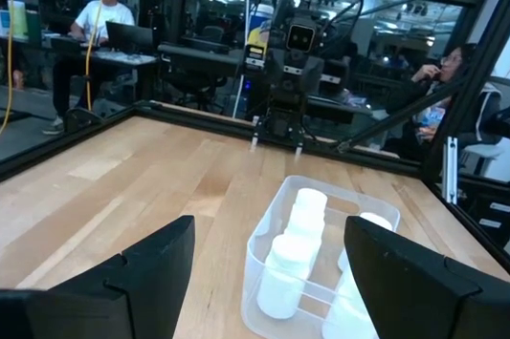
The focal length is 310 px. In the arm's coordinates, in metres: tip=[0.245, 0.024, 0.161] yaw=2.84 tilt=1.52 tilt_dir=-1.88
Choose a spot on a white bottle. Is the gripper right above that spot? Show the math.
White bottle: pixel (287, 261)
Spot straight below the gripper: below the image
Error right in the image: about 0.058 m
Error up in the image: about 0.125 m
Image right, in the arm's axes = (cos(yaw), sin(yaw)) = (cos(2.84), sin(2.84)) = (-0.955, 0.297)
Image up, in the arm's axes = (-sin(yaw), cos(yaw)) = (-0.297, -0.955)
Move = error right * image right + error up * image up = 0.058 * (-0.955, 0.297) + 0.125 * (-0.297, -0.955) = (-0.093, -0.102) m
New position = tip + move = (0.245, 0.024) + (-0.093, -0.102) = (0.152, -0.078) m
Distance to move = sqrt((-0.093)^2 + (-0.102)^2) = 0.138 m
Lined up (within 0.02 m)? 0.138 >= 0.02, so no
